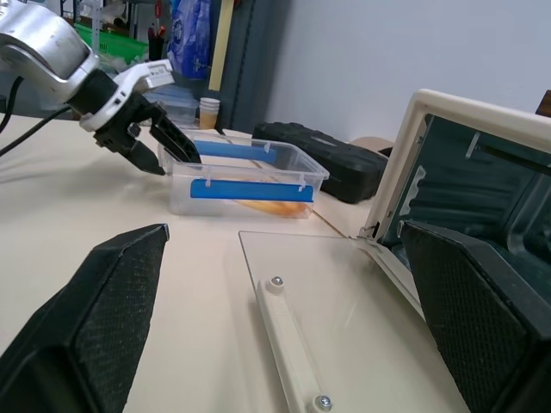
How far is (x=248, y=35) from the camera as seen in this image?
107.5 cm

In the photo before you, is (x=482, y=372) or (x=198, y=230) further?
(x=198, y=230)

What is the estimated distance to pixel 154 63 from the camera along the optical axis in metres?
0.38

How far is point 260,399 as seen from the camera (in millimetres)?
206

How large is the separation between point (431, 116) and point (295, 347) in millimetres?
231

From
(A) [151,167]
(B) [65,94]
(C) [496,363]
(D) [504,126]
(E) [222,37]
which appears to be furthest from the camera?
(E) [222,37]

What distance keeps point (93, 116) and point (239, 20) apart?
892mm

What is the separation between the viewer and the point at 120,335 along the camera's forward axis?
2.68 inches

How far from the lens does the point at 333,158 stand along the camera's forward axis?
542 millimetres

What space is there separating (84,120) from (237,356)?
0.879 ft

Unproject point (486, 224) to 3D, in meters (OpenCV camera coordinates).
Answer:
(0.249, 0.023, 0.389)

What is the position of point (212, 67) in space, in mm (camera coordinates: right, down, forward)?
(-197, -461, 1148)

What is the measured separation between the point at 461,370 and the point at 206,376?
18.1cm

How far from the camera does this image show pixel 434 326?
0.08 meters

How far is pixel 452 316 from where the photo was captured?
7.4 cm

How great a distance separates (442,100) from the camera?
27.4 cm

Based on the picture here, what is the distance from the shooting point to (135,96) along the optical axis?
0.35 metres

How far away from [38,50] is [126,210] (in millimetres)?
171

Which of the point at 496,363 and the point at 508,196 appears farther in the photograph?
the point at 508,196

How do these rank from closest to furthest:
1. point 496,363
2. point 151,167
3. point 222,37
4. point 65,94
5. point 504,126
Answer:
point 496,363 → point 504,126 → point 65,94 → point 151,167 → point 222,37

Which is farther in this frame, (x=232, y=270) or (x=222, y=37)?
(x=222, y=37)

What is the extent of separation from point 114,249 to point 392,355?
0.24m

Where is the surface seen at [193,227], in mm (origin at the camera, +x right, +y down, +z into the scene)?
(-85, 26, 377)
